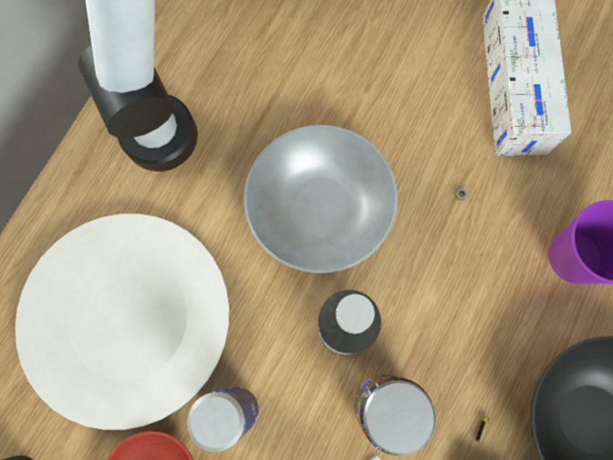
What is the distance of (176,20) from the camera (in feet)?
2.532

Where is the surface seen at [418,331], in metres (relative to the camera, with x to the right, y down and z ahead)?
(0.132, 0.121, 0.671)

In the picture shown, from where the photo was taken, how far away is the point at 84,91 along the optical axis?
104.4 centimetres

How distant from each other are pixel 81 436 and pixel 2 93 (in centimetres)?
52.5

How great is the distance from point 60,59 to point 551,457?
3.002 feet

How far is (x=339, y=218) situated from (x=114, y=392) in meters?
0.333

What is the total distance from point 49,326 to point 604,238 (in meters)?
0.662

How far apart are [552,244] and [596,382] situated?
166 millimetres

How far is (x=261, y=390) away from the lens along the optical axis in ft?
2.169

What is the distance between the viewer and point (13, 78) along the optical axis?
0.864 meters

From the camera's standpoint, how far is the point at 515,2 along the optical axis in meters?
0.684

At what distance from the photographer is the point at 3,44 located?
81.6 cm

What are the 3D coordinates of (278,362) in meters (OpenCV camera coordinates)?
(-0.033, 0.156, 0.667)

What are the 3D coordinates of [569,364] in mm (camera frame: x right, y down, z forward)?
(297, 152, 637)

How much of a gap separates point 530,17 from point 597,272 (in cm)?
31.5

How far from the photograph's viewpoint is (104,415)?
2.104 ft

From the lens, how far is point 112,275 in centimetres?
69.2

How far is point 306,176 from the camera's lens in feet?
2.338
